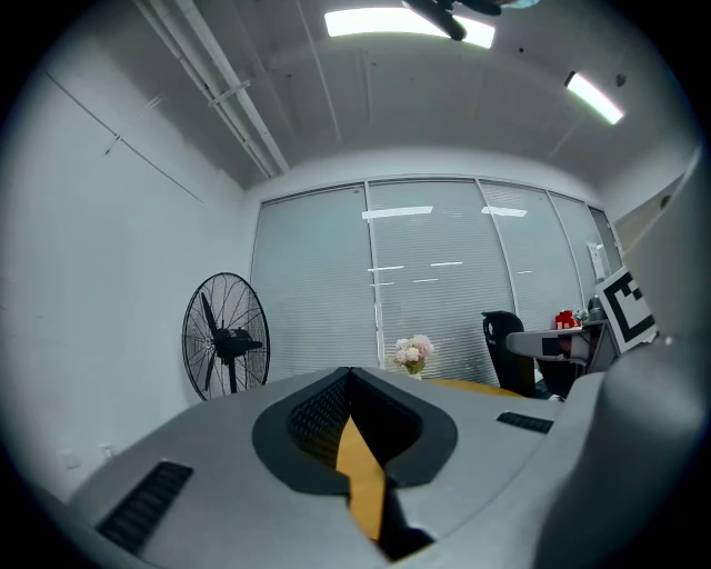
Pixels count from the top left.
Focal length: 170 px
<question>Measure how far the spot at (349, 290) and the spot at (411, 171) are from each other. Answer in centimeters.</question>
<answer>131.2 centimeters or so.</answer>
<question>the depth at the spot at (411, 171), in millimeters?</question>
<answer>I'd say 1426 millimeters.</answer>
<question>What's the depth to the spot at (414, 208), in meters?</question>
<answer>1.338 meters from the camera.</answer>
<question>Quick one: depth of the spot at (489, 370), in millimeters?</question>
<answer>980 millimeters from the camera.</answer>
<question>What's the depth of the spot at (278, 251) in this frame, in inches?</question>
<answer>Somewhere near 56.0 inches.</answer>
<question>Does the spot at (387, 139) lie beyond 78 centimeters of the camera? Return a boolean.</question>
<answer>True</answer>
